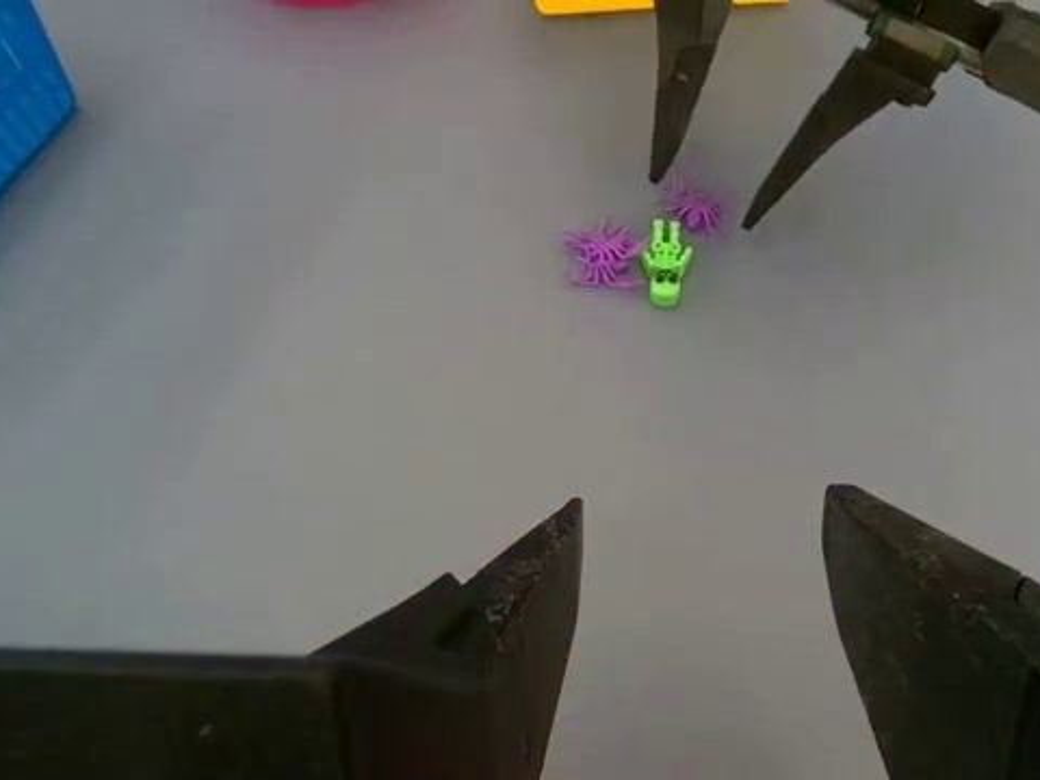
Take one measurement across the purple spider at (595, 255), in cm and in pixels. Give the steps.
Real size ≈ 2.5 cm
Edges: (573, 255), (638, 255)
Apparent size = 638 - 573 = 65 px
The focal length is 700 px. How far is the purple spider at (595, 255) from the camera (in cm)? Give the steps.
Distance = focal length * real size / apparent size = 700 * 2.5 / 65 = 26.9 cm
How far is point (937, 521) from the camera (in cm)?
24.4
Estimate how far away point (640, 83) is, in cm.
31.1
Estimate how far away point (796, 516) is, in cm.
24.1
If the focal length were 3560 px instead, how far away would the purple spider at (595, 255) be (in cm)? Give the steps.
Distance = focal length * real size / apparent size = 3560 * 2.5 / 65 = 136.9 cm
